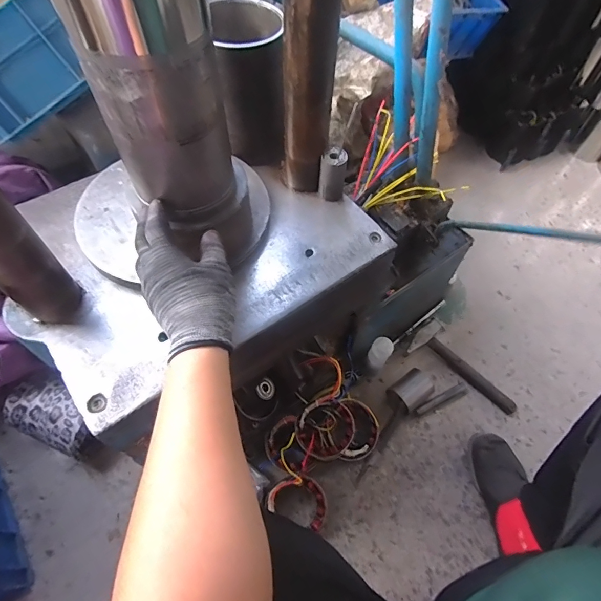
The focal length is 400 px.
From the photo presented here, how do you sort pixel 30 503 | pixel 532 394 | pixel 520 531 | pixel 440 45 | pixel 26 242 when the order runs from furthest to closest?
pixel 532 394, pixel 30 503, pixel 520 531, pixel 440 45, pixel 26 242

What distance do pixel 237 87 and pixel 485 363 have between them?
2.637 ft

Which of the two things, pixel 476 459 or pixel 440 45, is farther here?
pixel 476 459

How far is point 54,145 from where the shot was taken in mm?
931

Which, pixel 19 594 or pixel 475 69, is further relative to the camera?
pixel 475 69

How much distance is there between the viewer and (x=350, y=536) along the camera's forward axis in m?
0.771

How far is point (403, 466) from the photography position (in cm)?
83.9

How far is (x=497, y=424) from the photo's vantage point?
88.7 centimetres

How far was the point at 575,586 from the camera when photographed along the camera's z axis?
1.022 ft

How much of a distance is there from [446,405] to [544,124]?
97.5 cm

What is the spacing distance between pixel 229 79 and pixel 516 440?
2.941ft

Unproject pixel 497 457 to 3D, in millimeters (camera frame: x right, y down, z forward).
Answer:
(408, 325, 806)

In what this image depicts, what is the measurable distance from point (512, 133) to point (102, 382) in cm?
142.5

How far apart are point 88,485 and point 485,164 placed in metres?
1.429

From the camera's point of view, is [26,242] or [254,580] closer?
[254,580]

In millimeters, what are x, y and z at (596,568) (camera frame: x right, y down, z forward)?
(251, 227, 326)

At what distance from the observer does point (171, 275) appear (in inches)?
15.67

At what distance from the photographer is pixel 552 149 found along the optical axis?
4.573 feet

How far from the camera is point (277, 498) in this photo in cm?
78.2

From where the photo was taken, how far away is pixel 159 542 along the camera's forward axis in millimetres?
273

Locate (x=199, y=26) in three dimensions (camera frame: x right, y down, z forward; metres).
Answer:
(-0.086, -0.234, 0.352)

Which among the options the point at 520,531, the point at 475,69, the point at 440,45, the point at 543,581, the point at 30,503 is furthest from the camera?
the point at 475,69

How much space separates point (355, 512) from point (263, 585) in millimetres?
555
